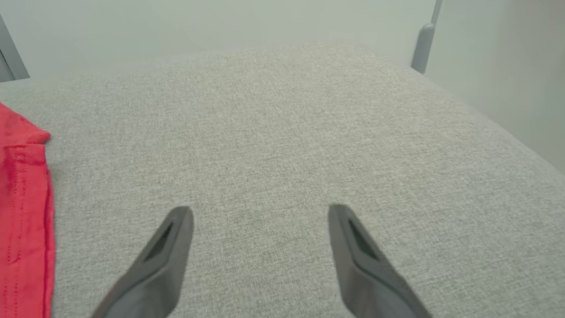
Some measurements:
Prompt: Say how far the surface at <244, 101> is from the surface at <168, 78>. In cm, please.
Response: Estimated: 10.0 cm.

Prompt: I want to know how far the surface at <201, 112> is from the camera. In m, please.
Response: 0.298 m or so.

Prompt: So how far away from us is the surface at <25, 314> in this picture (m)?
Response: Around 0.146 m.

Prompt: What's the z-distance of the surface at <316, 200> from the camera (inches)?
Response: Approximately 8.7 in.

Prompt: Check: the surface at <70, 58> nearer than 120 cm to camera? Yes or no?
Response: Yes

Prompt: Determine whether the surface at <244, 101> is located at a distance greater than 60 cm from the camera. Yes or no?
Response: No

